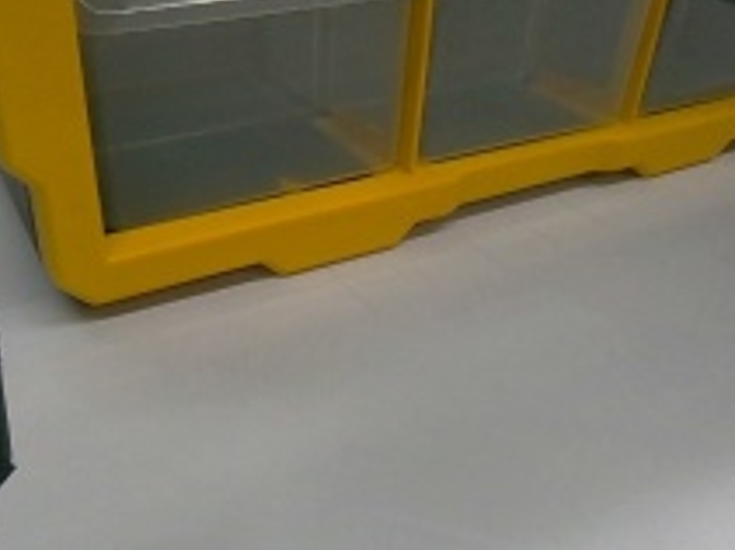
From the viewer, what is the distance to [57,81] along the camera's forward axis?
0.640 ft

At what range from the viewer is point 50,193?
0.209m

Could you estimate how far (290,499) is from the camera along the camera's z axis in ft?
0.609

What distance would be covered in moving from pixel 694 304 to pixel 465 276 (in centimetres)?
8.0

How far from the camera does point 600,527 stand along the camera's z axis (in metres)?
0.187

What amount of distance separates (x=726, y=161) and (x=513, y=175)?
138 mm

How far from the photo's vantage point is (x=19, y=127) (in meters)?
0.195

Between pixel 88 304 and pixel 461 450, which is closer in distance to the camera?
pixel 461 450

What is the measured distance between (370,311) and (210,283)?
5.8 centimetres

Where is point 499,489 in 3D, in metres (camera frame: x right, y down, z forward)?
(0.033, 0.055, 0.195)

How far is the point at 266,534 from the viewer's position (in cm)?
17.6

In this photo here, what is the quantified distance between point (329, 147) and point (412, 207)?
4.1 cm

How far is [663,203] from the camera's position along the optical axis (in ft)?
1.130

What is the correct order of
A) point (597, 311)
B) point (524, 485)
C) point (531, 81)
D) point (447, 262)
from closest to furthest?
point (524, 485) < point (597, 311) < point (447, 262) < point (531, 81)

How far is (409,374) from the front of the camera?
0.761 ft

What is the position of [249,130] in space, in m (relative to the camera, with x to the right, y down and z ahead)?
(-0.040, -0.048, 0.249)

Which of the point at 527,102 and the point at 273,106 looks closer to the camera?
the point at 273,106

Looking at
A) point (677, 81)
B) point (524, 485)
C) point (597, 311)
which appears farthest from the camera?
point (677, 81)

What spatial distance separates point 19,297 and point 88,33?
0.101m

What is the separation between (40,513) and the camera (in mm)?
175

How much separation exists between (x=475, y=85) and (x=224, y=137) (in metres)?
0.104

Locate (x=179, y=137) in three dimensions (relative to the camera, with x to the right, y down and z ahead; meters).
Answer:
(-0.060, -0.044, 0.237)

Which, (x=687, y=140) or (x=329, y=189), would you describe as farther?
(x=687, y=140)
